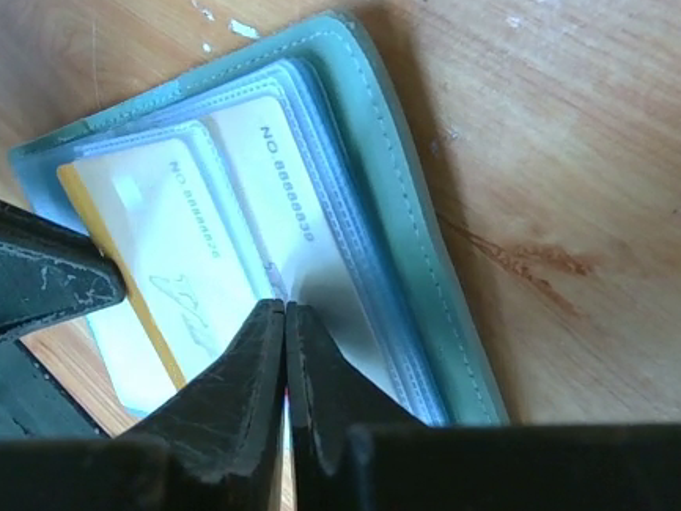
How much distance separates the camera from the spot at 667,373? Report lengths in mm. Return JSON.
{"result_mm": 115}

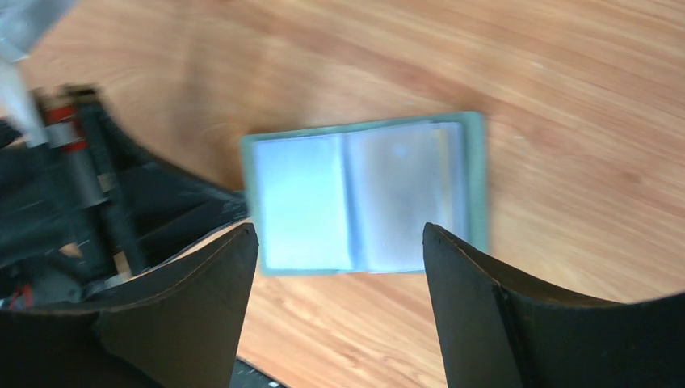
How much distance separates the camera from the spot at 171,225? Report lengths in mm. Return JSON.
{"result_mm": 215}

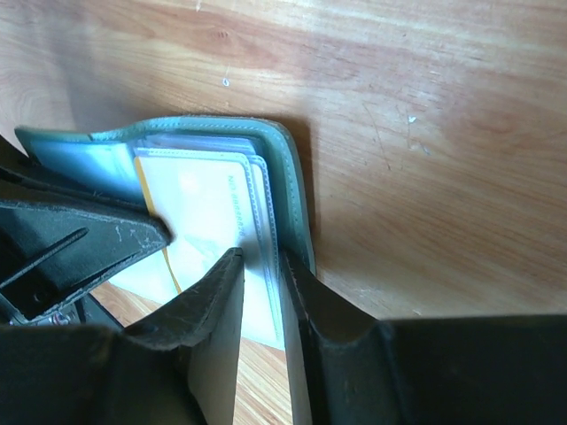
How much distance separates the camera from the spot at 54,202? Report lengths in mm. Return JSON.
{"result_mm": 156}

